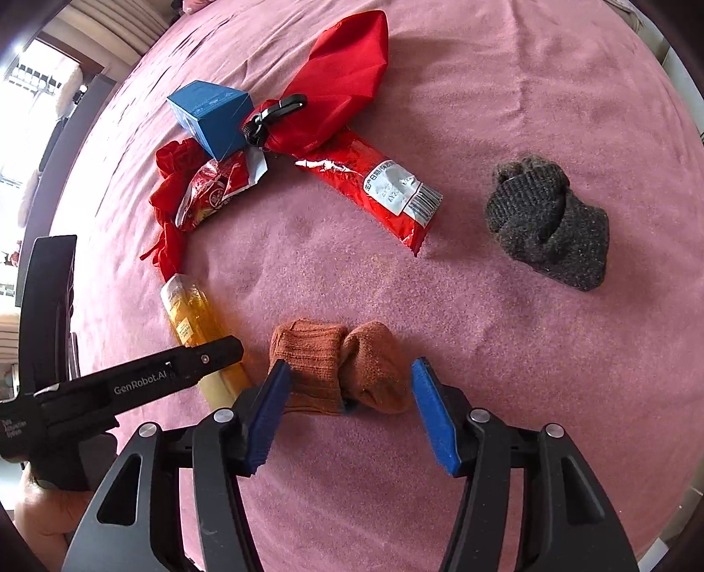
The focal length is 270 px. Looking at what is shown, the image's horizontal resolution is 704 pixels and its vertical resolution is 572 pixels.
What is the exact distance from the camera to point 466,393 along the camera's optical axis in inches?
5.18

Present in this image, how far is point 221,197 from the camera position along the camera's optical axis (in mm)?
193

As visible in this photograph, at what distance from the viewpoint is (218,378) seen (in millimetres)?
154

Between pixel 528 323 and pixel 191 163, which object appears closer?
pixel 528 323

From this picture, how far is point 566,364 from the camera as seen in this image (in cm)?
11.5

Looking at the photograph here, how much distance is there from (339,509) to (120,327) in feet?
1.045

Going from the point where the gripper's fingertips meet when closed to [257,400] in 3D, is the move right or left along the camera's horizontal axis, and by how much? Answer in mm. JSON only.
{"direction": "left", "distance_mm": 33}

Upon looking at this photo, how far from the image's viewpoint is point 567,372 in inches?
4.49

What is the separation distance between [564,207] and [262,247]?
0.187m

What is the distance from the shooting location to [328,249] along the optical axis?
0.169 metres

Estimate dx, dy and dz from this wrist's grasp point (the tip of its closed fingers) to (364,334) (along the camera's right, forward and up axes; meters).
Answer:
(0.006, 0.000, 0.018)

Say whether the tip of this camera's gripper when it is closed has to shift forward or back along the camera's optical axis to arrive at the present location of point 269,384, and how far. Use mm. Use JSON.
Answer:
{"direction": "back", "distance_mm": 35}

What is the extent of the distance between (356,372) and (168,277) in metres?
0.187

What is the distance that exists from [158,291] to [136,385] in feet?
0.564

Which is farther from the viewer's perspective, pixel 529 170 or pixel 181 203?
pixel 181 203

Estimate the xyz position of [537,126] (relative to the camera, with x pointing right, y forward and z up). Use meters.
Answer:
(0.137, 0.132, 0.124)

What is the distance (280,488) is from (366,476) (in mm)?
72

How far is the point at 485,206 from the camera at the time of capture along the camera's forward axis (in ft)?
0.468

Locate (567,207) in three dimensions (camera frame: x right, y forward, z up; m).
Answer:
(0.097, 0.087, 0.040)

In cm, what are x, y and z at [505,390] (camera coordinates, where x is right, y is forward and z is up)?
(8.6, 12.5, -5.2)

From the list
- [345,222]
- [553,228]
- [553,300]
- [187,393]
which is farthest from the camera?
[187,393]

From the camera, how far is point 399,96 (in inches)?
6.60

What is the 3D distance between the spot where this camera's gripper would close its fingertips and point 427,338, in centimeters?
4.5

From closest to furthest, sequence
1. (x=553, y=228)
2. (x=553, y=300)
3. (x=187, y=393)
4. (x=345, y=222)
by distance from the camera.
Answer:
(x=553, y=228), (x=553, y=300), (x=345, y=222), (x=187, y=393)

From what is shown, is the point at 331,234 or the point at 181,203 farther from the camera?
the point at 181,203

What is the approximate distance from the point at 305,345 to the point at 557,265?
0.425 feet

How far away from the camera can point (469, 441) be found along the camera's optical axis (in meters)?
0.065
